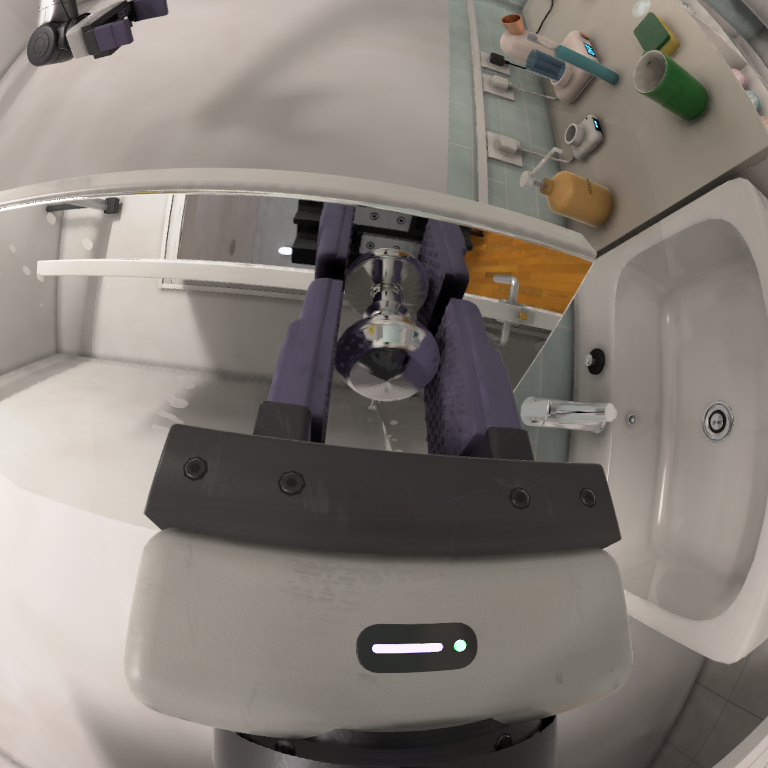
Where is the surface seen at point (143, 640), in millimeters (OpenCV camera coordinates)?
(-36, 39, 38)

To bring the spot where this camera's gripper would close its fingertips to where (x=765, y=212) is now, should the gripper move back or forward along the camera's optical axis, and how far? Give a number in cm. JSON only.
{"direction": "forward", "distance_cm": 10.9}

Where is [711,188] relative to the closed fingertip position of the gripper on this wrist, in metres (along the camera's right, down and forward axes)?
(0.454, -0.253, 0.194)

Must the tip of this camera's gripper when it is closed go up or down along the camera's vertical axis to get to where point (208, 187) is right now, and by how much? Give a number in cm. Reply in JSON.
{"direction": "up", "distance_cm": 4.2}

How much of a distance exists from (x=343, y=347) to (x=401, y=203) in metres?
0.047

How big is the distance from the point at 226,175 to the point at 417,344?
0.268 ft

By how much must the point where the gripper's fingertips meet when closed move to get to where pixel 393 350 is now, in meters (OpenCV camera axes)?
(0.002, 0.009, -0.023)

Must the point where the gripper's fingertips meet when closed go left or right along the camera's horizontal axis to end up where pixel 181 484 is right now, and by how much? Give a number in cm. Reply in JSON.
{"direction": "left", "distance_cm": 3.6}

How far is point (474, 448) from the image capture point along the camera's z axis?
90 millimetres

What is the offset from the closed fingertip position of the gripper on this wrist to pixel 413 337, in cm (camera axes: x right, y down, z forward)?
(0.8, 0.5, -2.2)

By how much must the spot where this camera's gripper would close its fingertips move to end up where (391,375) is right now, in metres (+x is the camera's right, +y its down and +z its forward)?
(0.001, 0.016, -0.016)

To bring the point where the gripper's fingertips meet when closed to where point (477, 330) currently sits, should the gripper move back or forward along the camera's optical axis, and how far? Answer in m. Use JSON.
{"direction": "back", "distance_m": 0.022}

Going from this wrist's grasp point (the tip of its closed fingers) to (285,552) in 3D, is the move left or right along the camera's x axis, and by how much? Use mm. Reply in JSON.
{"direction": "left", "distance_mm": 17}

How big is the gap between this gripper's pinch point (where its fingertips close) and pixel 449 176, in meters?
0.672

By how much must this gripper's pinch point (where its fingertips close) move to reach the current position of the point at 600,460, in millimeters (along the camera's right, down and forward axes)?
(362, 147, 414)

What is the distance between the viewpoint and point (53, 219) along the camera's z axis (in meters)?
0.090

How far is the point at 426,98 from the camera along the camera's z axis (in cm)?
67.5

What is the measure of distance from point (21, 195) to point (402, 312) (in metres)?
0.165

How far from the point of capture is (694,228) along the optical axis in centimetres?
36.7

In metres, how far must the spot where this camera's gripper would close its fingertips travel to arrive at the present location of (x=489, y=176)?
0.717
